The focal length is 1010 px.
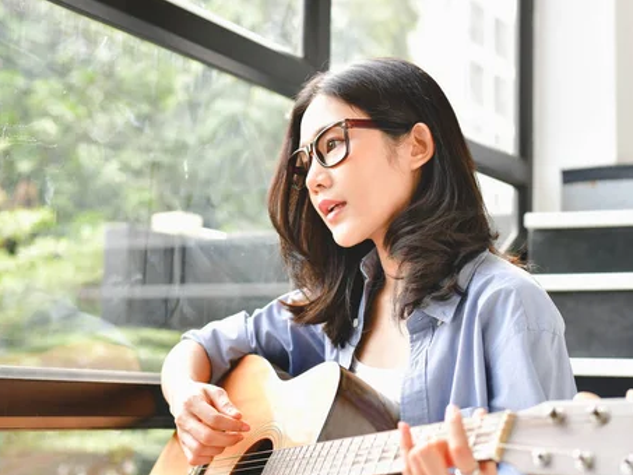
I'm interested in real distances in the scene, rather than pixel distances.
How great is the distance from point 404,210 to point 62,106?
0.64 meters

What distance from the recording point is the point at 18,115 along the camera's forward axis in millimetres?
1699

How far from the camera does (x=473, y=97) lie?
3305 millimetres

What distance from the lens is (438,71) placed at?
3.15m

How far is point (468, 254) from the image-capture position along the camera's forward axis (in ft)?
5.04

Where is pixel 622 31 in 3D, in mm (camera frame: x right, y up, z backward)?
(1058, 712, -3455)

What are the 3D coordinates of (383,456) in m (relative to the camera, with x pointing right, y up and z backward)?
(0.07, -0.24, -1.10)

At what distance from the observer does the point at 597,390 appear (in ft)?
7.87

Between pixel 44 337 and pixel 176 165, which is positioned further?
pixel 176 165

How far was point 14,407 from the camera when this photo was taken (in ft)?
5.30

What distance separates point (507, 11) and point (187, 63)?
5.83 ft

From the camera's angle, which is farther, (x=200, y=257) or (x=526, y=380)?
(x=200, y=257)

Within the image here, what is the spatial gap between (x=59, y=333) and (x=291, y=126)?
0.54m

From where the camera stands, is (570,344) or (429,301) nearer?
(429,301)

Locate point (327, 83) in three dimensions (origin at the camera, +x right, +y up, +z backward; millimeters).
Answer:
(18, 253, -1647)

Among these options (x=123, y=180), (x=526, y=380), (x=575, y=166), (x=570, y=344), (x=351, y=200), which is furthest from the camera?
(x=575, y=166)

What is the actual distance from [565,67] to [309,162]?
82.7 inches

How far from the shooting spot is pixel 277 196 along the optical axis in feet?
5.96

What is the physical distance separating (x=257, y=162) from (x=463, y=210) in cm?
80

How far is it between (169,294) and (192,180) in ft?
0.79

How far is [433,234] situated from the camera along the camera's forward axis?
5.09ft

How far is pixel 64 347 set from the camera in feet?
5.78

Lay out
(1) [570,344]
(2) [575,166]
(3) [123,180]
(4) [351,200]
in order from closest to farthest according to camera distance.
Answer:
(4) [351,200] < (3) [123,180] < (1) [570,344] < (2) [575,166]
